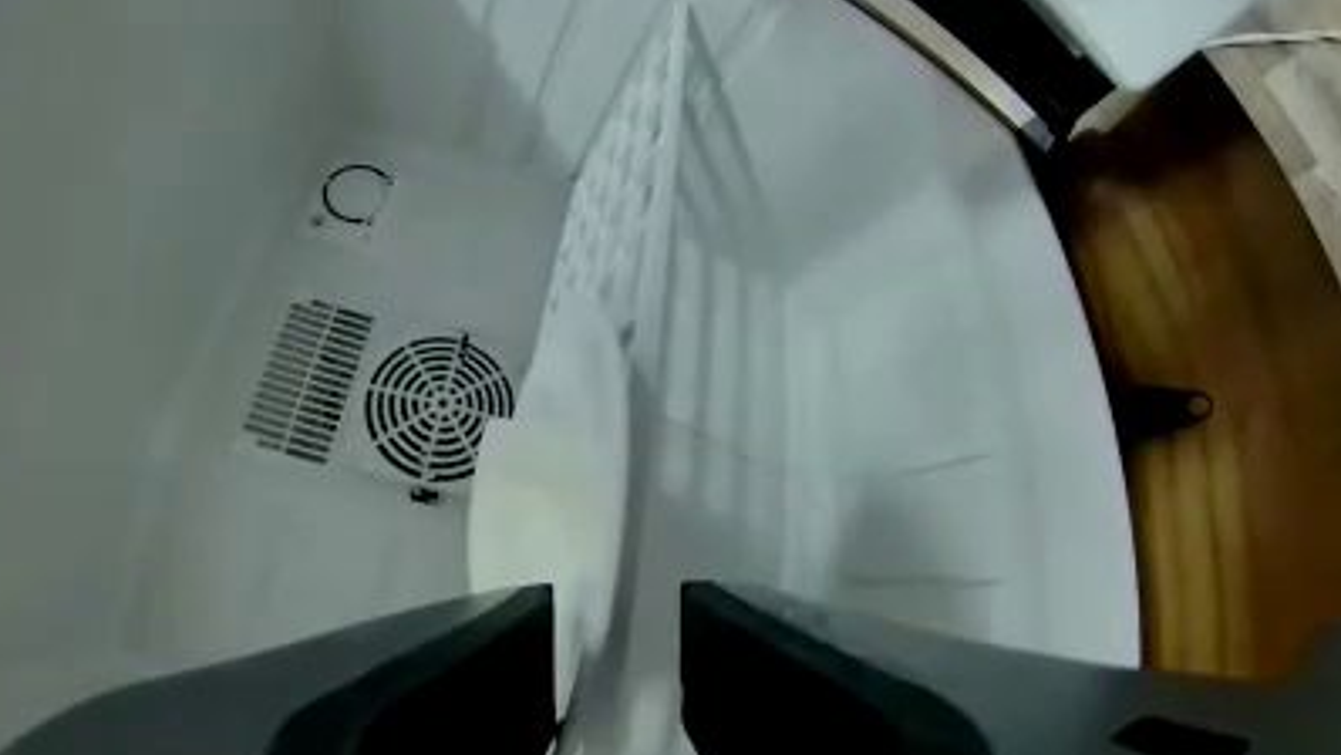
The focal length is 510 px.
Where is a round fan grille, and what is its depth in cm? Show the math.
Location: (436, 402)
Edge pixels: (381, 455), (494, 359)
Span in pixels = √((494 − 381)² + (455 − 359)²) = 148 px
Real span ≈ 8.4 cm
Distance = focal length × real span / span in pixels = 510 × 8.4 / 148 = 28.9 cm
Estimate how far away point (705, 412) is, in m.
0.352
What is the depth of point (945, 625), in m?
0.230
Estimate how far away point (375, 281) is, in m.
0.289
